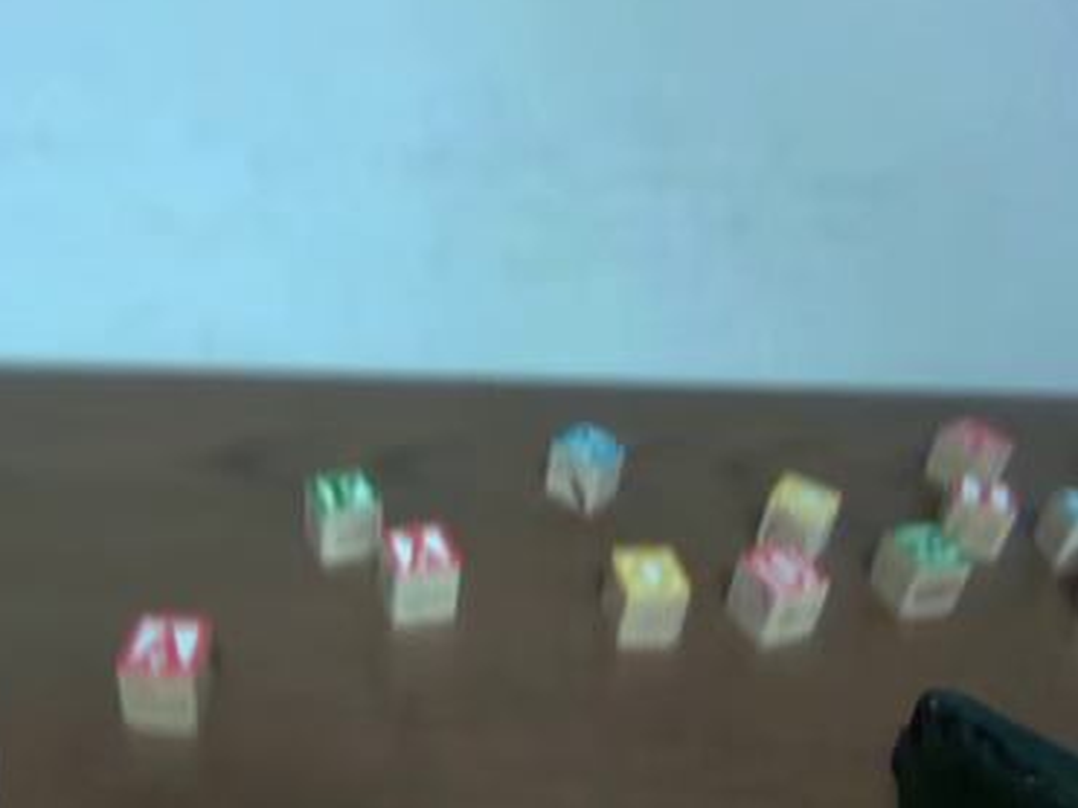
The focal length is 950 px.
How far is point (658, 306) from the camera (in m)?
0.610
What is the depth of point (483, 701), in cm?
39.1
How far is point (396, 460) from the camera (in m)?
0.539
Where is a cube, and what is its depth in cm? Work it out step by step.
Pixel: (783, 585)
Endpoints: (741, 560), (813, 632)
Size in pixels = √((813 - 741)² + (632 - 560)²) = 102 px
Physical size ≈ 4.8 cm
Depth = focal length · physical size / size in pixels = 950 · 4.8 / 102 = 44.7 cm
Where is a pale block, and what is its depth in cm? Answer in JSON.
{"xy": [800, 507], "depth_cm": 47.6}
